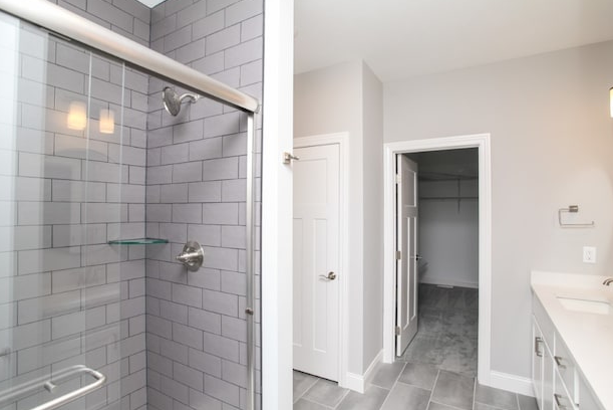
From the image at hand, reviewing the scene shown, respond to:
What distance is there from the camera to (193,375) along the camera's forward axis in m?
1.66

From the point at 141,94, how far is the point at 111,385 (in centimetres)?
152

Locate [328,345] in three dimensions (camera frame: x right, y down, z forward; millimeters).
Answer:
(189, 1186, 2635)

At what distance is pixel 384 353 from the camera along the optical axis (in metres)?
2.94

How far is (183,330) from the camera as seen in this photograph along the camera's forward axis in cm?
171

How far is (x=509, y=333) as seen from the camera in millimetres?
2469

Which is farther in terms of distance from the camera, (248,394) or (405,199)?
(405,199)

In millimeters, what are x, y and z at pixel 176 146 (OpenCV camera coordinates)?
(-734, -330, 1776)

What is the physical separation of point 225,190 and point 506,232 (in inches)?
88.1

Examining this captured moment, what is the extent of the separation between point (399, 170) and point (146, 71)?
247cm

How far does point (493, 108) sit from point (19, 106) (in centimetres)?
292

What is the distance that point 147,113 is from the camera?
1886mm

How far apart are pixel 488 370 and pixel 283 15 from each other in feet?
9.64

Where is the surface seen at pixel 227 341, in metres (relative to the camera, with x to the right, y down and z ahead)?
(-0.39, 0.67, 1.53)

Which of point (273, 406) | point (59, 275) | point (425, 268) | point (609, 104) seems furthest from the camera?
point (425, 268)

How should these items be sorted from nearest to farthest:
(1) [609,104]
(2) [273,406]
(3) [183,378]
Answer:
(2) [273,406]
(3) [183,378]
(1) [609,104]

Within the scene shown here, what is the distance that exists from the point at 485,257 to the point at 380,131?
1.42 meters

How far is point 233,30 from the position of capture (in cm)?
157

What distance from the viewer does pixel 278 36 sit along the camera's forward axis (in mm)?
1436

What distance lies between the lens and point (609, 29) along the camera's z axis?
2.08 m

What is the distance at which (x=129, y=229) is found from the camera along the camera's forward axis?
5.74 feet

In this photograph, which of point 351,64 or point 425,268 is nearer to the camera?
point 351,64

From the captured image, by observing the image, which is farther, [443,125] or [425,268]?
[425,268]
